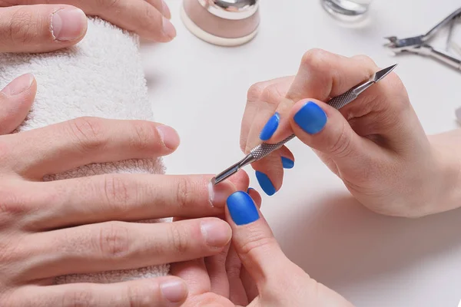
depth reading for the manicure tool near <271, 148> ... 33 centimetres
